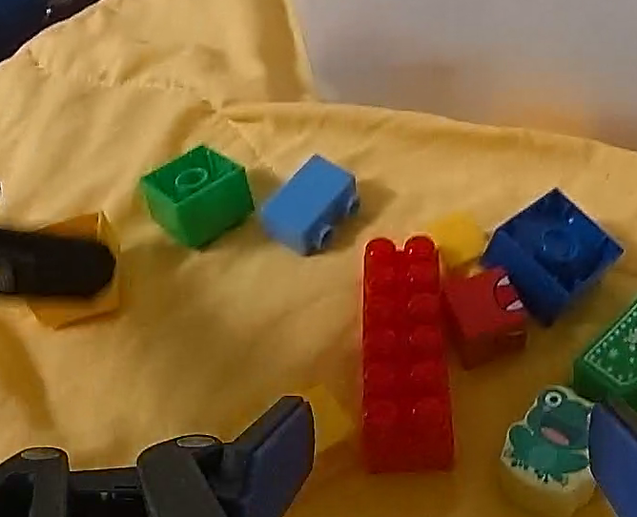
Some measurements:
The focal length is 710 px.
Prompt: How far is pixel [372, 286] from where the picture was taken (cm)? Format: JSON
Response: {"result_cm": 20.3}

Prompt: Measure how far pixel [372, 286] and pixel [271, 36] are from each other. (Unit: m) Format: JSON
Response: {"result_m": 0.187}

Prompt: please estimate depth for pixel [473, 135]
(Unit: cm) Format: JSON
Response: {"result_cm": 25.4}

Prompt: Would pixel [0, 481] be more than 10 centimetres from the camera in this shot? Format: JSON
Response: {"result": false}

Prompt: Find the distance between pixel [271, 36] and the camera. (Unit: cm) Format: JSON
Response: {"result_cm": 34.2}

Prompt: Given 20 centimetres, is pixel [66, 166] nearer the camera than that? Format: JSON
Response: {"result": false}

